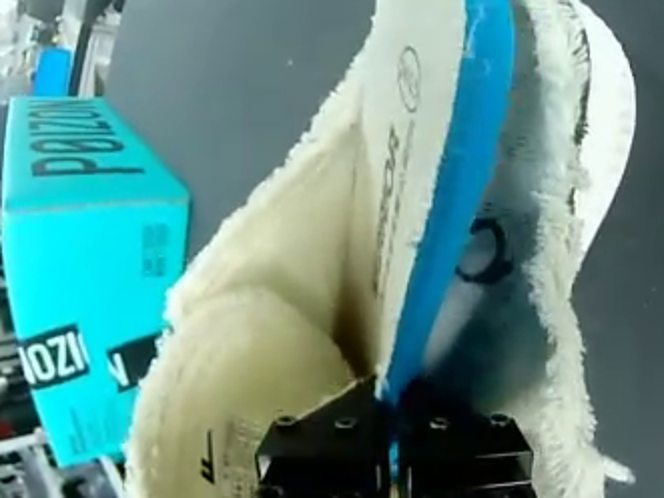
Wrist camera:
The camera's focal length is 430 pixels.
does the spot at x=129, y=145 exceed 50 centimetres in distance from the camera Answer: no
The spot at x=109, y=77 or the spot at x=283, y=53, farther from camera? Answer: the spot at x=109, y=77
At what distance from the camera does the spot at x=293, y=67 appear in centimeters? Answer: about 22.7 centimetres
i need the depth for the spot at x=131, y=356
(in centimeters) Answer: about 34.7 centimetres
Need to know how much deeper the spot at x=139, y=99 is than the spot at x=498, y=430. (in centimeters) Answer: about 34.4 centimetres
